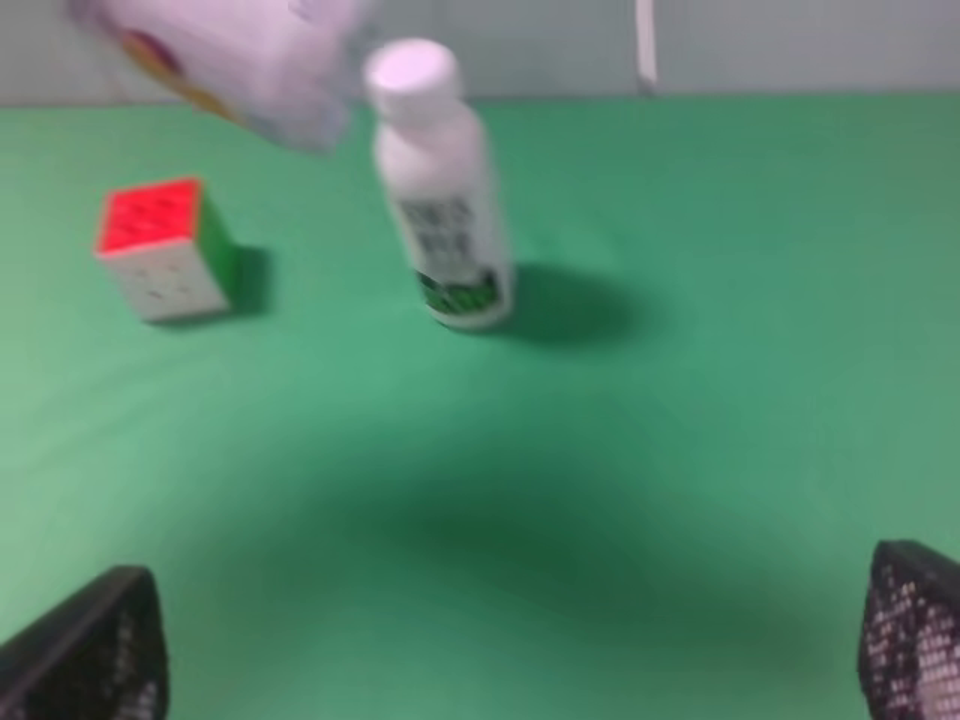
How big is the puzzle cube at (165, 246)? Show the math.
True size ≈ 7.7 cm
Opposite edges: (155, 186), (178, 317)
Size in the image = √((178 − 155)² + (317 − 186)²) = 133 px
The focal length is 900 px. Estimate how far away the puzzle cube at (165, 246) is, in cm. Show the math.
Distance from the camera = focal length × true size / size in the image = 900 × 7.7 / 133 = 52.1 cm
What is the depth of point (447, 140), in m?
0.40
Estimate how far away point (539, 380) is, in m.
0.47
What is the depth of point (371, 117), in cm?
65.0
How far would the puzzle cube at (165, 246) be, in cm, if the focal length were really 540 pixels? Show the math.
Distance from the camera = focal length × true size / size in the image = 540 × 7.7 / 133 = 31.3 cm
